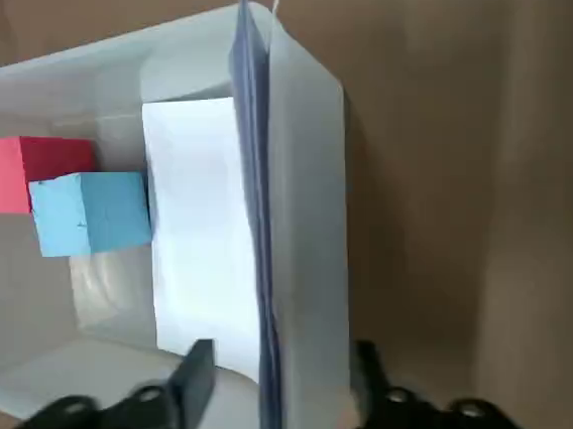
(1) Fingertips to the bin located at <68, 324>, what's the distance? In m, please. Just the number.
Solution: 0.339
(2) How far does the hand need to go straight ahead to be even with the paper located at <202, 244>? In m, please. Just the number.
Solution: 0.162
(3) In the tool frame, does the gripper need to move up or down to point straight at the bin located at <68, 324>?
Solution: down
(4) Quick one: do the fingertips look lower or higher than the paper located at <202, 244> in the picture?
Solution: lower
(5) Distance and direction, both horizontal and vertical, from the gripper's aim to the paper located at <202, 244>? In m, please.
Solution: left: 0.078 and up: 0.019
